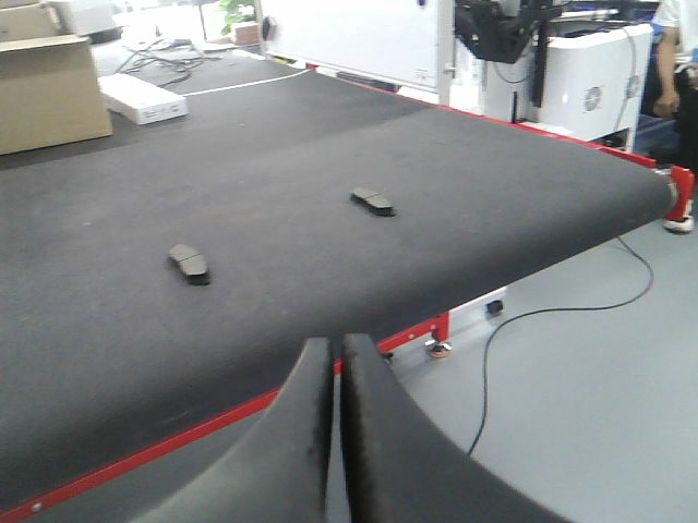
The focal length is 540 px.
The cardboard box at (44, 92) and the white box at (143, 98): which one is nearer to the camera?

the cardboard box

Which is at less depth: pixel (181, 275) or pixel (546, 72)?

pixel (181, 275)

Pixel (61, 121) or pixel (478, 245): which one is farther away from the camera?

pixel (61, 121)

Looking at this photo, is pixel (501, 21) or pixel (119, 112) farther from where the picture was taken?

pixel (501, 21)

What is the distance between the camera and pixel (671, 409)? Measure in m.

approx. 1.49 metres

